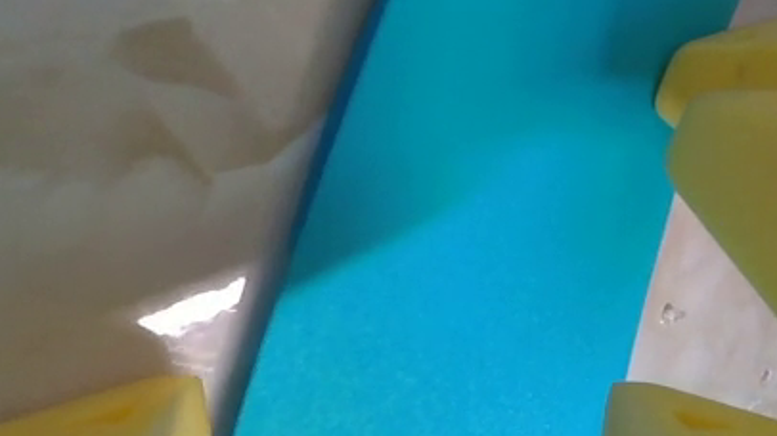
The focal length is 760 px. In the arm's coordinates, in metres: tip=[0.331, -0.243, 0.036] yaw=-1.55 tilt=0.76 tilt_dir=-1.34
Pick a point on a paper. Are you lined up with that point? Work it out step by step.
Paper: at (490, 249)
Going straight down, the gripper lands at: (316, 351)
Offset right in the picture ~ 0.034 m
Offset up in the picture ~ 0.006 m
Picture right, in the arm's axes = (cos(yaw), sin(yaw)) = (cos(-1.55), sin(-1.55)) = (0.021, -1.000)
Picture up, in the arm's axes = (-sin(yaw), cos(yaw)) = (1.000, 0.021)
Move = offset right * picture right + offset up * picture up = 0.034 * (0.021, -1.000) + 0.006 * (1.000, 0.021) = (0.007, -0.034) m
Target = tip + move = (0.331, -0.243) + (0.007, -0.034) = (0.338, -0.277) m
Distance to move = sqrt(0.007**2 + (-0.034)**2) = 0.035 m
Lined up (within 0.02 m)? 0.035 >= 0.02, so no
